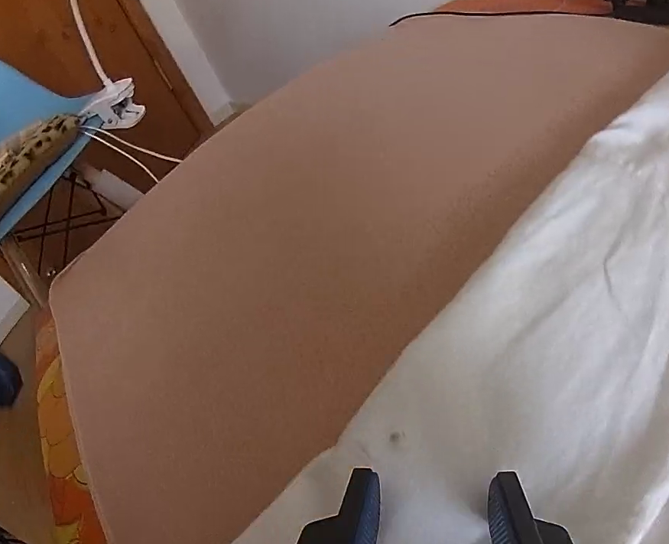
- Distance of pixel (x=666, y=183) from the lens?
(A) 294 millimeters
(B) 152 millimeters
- (B) 152 millimeters
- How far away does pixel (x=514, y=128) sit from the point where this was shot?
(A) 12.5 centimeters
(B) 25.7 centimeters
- (B) 25.7 centimeters
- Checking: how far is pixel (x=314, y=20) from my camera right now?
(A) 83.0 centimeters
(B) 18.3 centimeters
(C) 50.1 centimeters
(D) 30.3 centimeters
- (A) 83.0 centimeters
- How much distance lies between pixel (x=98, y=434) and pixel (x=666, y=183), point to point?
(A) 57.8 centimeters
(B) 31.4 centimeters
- (B) 31.4 centimeters
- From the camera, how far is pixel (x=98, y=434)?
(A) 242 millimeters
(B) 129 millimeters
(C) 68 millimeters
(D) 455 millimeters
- (A) 242 millimeters
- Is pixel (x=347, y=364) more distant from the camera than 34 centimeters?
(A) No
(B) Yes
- (A) No
